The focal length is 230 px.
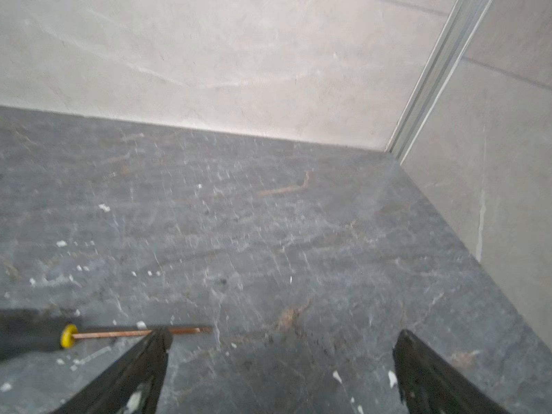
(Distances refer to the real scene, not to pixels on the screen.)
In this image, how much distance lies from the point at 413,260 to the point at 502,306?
0.102 m

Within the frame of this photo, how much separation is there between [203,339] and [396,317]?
0.596 ft

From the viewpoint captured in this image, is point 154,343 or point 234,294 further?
point 234,294

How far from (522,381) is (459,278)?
97 millimetres

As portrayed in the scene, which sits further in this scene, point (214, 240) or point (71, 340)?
point (214, 240)

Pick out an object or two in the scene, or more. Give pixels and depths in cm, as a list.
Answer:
- screwdriver [126, 333]: 18.0 cm

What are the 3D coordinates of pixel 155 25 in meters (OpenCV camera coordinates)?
(-0.189, -0.267, 0.370)

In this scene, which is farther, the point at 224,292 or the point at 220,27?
the point at 220,27

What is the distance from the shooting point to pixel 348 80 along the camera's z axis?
17.32 inches

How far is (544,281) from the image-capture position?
0.283 meters

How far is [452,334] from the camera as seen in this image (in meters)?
0.223

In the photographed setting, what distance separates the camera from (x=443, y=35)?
40.8 centimetres

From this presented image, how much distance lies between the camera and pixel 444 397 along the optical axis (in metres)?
0.071

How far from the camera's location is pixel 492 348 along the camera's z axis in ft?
0.720

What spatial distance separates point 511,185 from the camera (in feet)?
1.055

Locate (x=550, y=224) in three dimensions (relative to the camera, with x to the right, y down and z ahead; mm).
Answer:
(346, 20, 280)

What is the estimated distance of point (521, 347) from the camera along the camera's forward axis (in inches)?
8.89

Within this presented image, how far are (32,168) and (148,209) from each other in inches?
5.96
